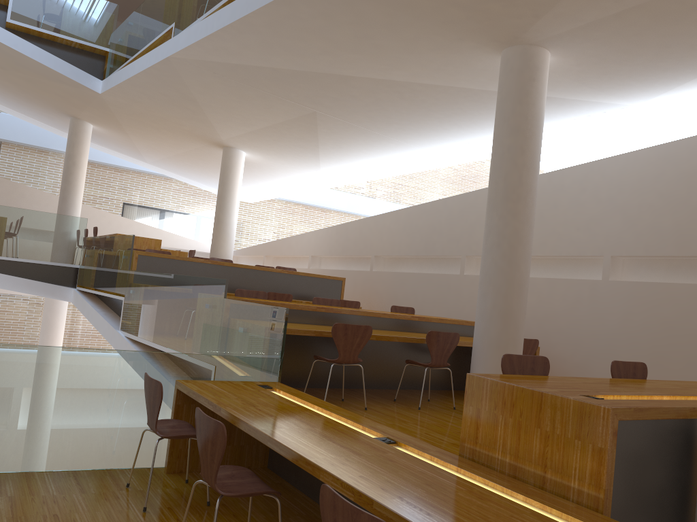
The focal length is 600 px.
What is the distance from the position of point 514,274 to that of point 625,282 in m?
1.78

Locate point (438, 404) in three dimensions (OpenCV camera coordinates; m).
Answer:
(0.84, 1.34, 5.63)

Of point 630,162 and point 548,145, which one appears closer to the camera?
point 630,162

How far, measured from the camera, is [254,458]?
4.27m

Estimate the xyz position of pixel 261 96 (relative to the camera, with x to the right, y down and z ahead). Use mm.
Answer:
(-1170, -2200, 8077)

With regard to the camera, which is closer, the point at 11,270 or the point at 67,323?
the point at 11,270

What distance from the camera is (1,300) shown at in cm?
1319

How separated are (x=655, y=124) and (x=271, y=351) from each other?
4.64 metres

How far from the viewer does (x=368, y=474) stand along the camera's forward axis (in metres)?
2.33

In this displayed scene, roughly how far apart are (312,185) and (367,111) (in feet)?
15.5

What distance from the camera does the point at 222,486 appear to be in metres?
2.71

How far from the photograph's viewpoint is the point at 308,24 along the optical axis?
5.56 m

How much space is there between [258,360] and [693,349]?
4.00 m

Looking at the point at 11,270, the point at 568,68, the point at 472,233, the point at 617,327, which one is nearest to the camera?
the point at 568,68

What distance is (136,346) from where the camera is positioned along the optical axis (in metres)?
7.06

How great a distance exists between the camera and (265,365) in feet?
14.4

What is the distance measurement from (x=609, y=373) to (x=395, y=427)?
9.81 ft

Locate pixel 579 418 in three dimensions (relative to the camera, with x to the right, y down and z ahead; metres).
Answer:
(0.88, 0.60, 2.31)

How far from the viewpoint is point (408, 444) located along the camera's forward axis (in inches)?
115

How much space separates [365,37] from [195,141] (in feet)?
21.8

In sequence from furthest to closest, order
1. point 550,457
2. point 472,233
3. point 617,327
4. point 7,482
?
point 472,233 > point 617,327 > point 7,482 > point 550,457

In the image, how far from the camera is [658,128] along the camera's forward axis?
245 inches

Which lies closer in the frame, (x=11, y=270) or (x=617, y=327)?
(x=617, y=327)
